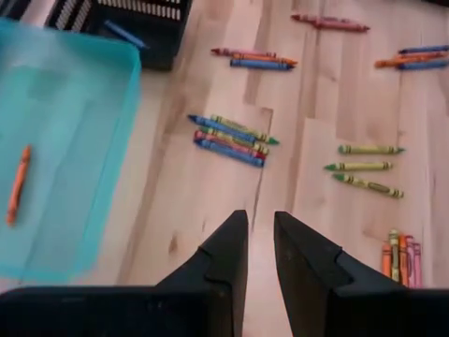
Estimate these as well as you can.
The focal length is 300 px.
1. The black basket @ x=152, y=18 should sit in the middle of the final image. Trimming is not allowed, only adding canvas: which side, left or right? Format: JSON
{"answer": "left"}
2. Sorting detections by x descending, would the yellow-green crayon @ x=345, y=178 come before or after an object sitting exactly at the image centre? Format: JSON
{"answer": "before"}
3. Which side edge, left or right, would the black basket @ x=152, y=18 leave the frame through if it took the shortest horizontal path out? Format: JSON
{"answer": "left"}
